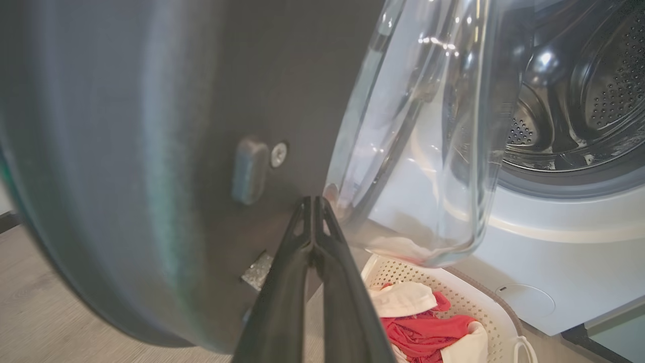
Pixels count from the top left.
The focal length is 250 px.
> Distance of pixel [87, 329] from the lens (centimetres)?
46.8 centimetres
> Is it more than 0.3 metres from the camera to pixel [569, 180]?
yep
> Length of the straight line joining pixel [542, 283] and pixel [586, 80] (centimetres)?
44.8 centimetres
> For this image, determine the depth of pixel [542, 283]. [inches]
19.3 inches
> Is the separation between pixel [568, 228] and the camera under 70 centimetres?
yep
